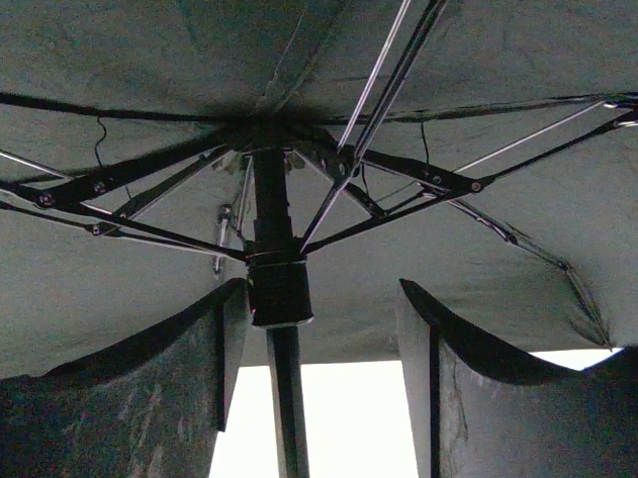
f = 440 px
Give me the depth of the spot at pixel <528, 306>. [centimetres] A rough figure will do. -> 41
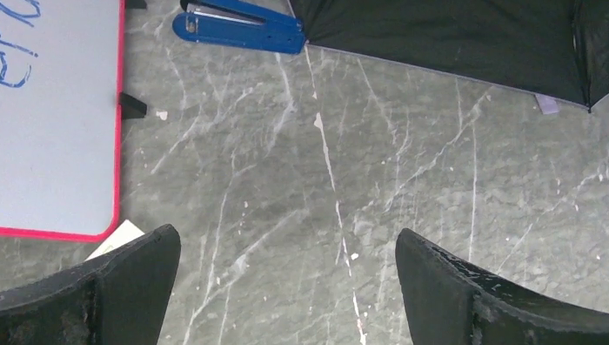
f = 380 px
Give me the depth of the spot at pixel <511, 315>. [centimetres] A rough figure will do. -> 7
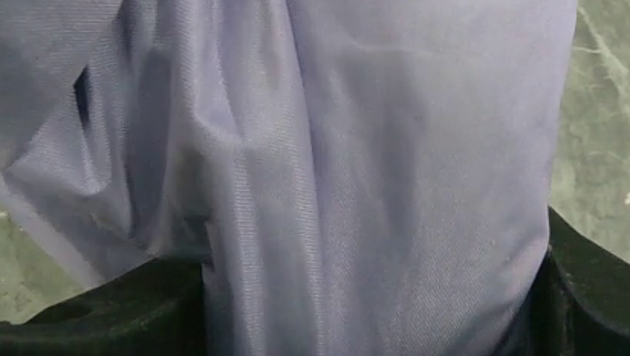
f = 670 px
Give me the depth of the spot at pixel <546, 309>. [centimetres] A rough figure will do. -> 8
